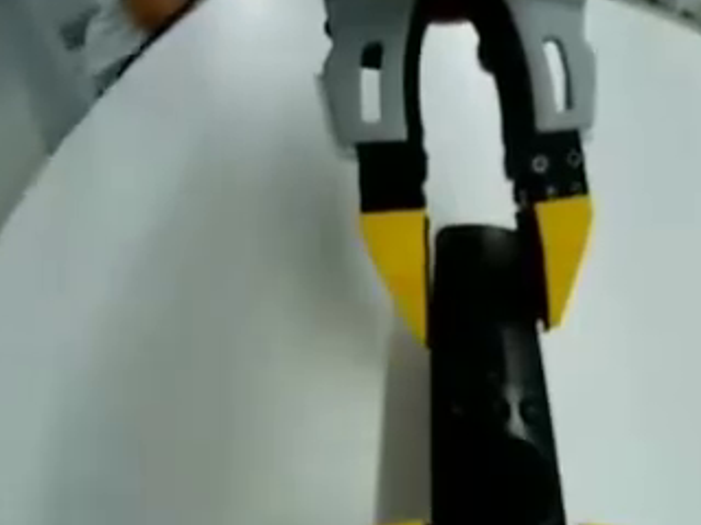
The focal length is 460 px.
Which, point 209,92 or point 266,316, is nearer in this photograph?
point 266,316

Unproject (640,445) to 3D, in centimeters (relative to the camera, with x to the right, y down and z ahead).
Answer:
(11.8, 7.8, 15.5)

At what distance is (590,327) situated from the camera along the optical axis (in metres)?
0.20

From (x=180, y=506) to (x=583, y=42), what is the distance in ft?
0.72

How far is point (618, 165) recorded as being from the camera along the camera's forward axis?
0.911 feet

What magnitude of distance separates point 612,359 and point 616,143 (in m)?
0.19

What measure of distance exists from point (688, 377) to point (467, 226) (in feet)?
0.44

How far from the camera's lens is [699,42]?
52.9 cm

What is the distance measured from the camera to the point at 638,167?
279 mm

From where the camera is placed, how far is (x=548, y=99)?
13.7cm

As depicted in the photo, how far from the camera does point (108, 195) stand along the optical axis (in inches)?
10.09

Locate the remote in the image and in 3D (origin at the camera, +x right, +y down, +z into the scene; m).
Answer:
(496,442), at (0.037, 0.049, 0.113)

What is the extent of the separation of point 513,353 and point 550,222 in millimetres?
45

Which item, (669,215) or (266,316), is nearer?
(266,316)

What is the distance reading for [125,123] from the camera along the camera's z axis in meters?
0.30

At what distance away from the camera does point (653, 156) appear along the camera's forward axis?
0.951 feet

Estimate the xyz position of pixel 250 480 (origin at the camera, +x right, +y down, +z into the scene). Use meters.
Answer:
(-0.042, 0.078, 0.157)

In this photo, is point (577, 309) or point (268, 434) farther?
point (577, 309)
